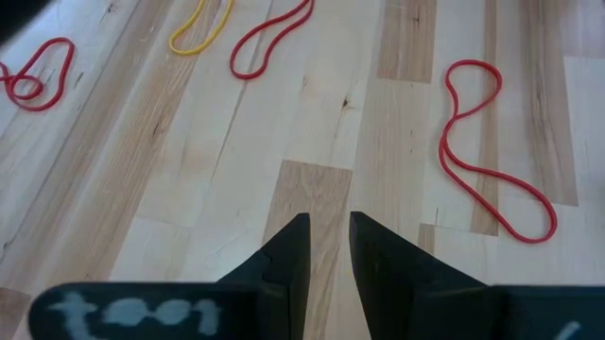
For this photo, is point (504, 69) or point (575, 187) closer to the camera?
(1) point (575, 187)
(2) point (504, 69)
1

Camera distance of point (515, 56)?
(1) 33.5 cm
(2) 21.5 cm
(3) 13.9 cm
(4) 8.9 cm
2

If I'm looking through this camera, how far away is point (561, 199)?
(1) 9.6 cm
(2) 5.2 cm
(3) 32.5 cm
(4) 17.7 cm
4

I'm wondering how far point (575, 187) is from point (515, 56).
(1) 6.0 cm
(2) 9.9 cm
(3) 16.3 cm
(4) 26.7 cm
2

